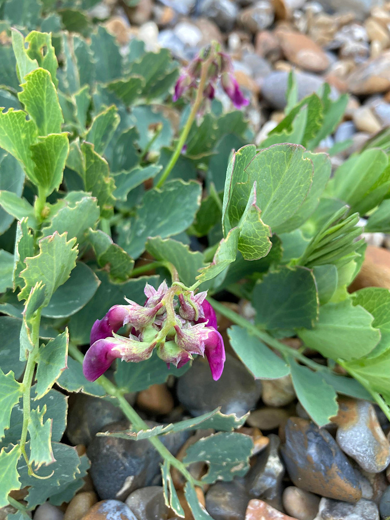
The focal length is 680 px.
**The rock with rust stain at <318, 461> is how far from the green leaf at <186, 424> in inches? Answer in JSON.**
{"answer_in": 2.8}

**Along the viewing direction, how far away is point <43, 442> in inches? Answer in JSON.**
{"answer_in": 9.8}

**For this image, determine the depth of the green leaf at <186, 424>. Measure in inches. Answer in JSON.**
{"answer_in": 11.5}

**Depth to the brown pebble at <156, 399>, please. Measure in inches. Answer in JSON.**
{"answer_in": 13.6}

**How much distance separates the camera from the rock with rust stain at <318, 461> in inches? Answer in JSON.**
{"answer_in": 12.5}

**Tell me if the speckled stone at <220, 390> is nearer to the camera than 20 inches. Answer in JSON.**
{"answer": true}

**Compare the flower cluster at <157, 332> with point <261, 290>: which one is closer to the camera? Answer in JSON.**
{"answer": "flower cluster at <157, 332>"}

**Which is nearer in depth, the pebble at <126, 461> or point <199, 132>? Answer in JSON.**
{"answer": "pebble at <126, 461>"}

